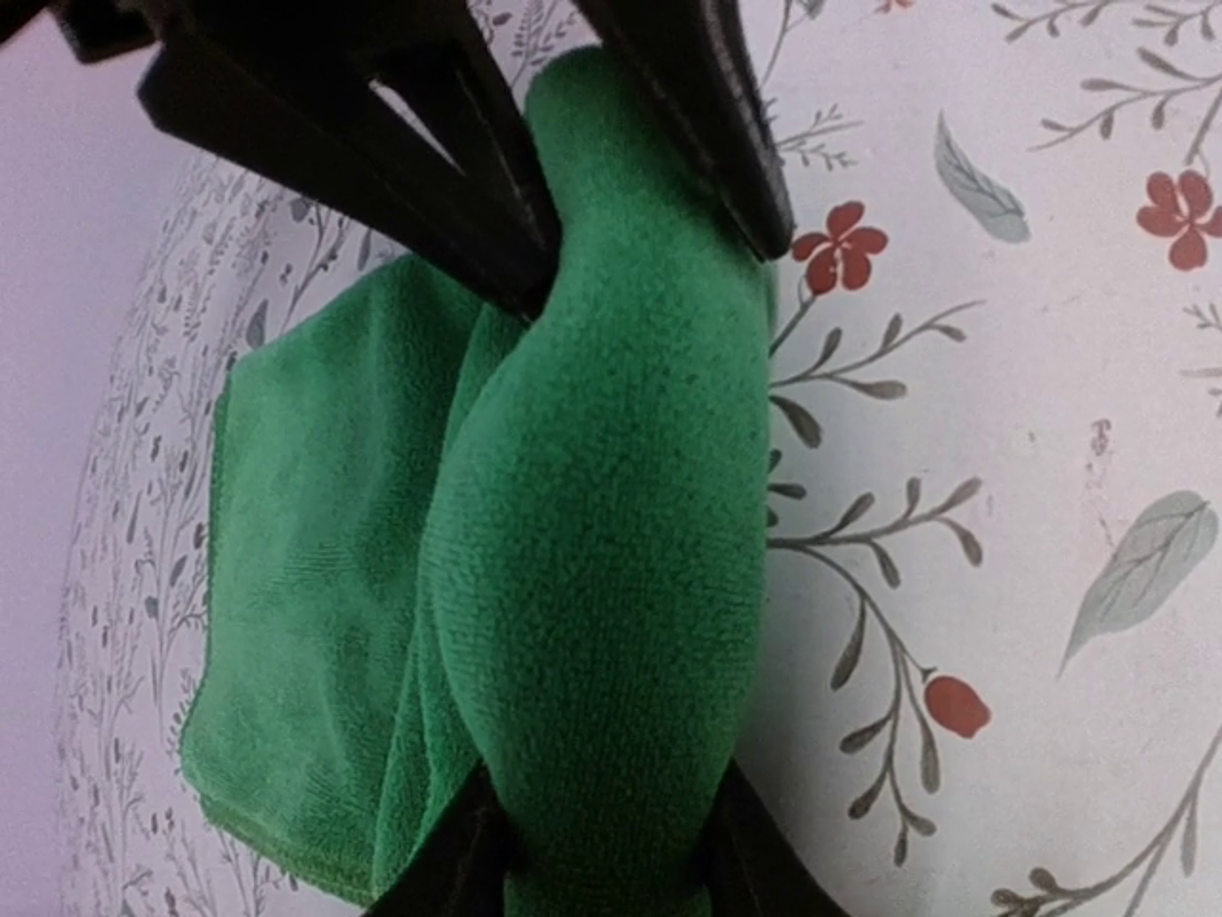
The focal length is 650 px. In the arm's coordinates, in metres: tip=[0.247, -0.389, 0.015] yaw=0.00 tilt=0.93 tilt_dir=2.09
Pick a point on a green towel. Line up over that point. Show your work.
Green towel: pixel (485, 535)
Where the gripper would land: (645, 768)
Gap right in the picture ≈ 0.008 m, after correcting for the viewing angle (in raw pixels, the point is left of the landing spot)
Gap up in the picture ≈ 0.032 m
Picture right, in the arm's axes = (cos(yaw), sin(yaw)) = (cos(0.00), sin(0.00)) = (1.000, 0.000)
Picture up, in the arm's axes = (-sin(yaw), cos(yaw)) = (0.000, 1.000)
Move = gap right · picture right + gap up · picture up = 0.008 · (1.000, 0.000) + 0.032 · (0.000, 1.000) = (0.008, 0.032) m
Target = tip + move = (0.247, -0.389) + (0.008, 0.032) = (0.255, -0.357) m
Length of the move = √(0.008² + 0.032²) = 0.033 m
Lined up before moving (within 0.02 m)? 0.033 ≥ 0.02, so no
